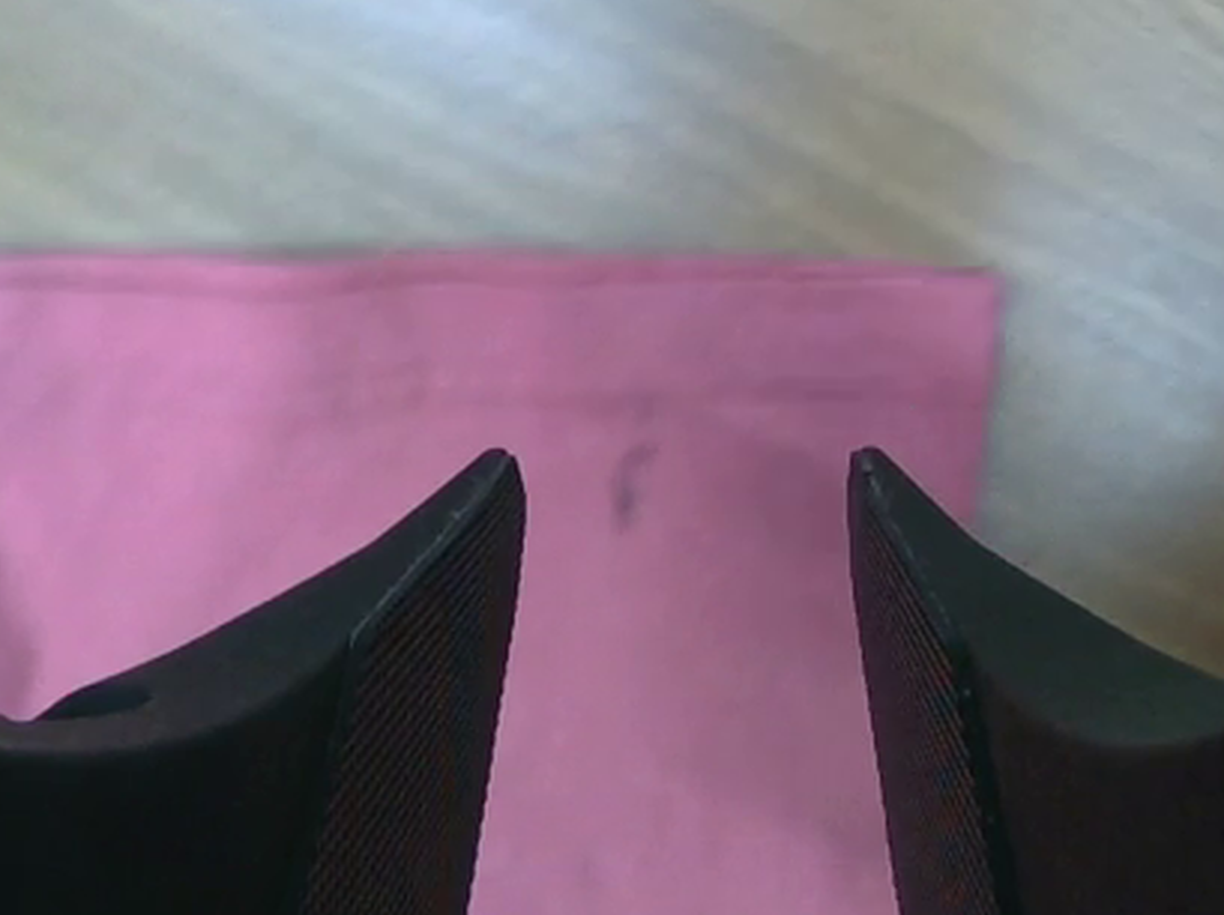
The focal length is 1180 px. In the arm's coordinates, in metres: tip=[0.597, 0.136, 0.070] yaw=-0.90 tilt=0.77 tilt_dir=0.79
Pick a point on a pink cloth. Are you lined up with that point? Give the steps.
Pink cloth: at (157, 435)
Going straight down, the gripper lands at: (722, 410)
Offset right in the picture ~ -0.102 m
Offset up in the picture ~ -0.006 m
Picture right, in the arm's axes = (cos(yaw), sin(yaw)) = (cos(-0.90), sin(-0.90)) = (0.622, -0.783)
Picture up, in the arm's axes = (-sin(yaw), cos(yaw)) = (0.783, 0.622)
Move = offset right * picture right + offset up * picture up = -0.102 * (0.622, -0.783) + (-0.006) * (0.783, 0.622) = (-0.068, 0.076) m
Target = tip + move = (0.597, 0.136) + (-0.068, 0.076) = (0.529, 0.212) m
Distance to move = sqrt((-0.068)**2 + 0.076**2) = 0.102 m
Lined up (within 0.02 m)? 0.102 >= 0.02, so no
